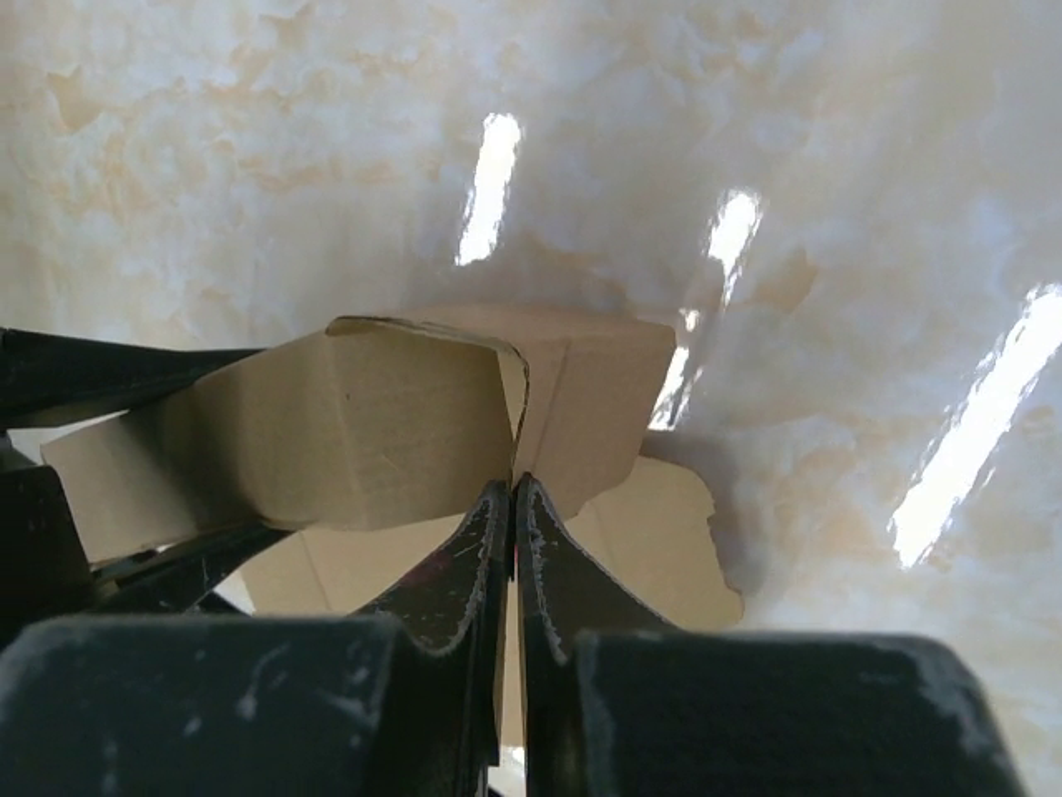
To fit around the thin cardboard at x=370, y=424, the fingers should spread 5.0 centimetres.
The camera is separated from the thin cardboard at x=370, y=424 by 15.1 centimetres.
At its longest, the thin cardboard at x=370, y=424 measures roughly 21.3 centimetres.
